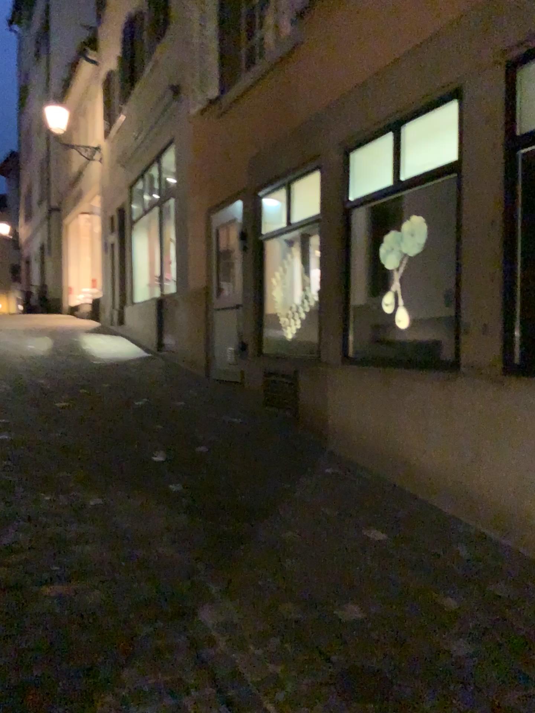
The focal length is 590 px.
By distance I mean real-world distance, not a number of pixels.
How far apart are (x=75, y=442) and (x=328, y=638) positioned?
2.67m

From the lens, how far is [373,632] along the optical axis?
218 centimetres

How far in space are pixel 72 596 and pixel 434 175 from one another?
9.60ft

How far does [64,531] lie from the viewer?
2838 mm

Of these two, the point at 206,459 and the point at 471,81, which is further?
the point at 206,459

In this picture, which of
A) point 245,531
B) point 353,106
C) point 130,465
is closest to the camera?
point 245,531

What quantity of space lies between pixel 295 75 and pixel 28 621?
171 inches

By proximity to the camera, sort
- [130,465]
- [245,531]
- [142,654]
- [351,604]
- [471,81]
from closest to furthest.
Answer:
[142,654]
[351,604]
[245,531]
[471,81]
[130,465]

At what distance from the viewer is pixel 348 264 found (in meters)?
4.45

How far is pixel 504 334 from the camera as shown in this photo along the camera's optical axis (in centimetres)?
297

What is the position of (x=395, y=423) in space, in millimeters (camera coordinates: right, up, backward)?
(820, -473, -3727)

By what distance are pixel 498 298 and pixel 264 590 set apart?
6.02 feet

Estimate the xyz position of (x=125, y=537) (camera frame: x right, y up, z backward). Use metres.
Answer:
(-0.68, -0.91, -2.84)

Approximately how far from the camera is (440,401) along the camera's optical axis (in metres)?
3.36

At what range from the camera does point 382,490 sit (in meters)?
3.60

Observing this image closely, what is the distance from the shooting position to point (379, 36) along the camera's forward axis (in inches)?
154

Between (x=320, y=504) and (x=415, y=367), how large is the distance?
3.30 feet

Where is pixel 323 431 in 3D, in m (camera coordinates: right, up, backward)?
(0.44, -0.64, -4.56)

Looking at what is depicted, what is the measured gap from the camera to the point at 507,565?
2682 mm

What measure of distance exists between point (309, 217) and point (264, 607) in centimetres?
326

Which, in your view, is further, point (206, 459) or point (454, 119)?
point (206, 459)

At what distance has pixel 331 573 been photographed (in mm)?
2594
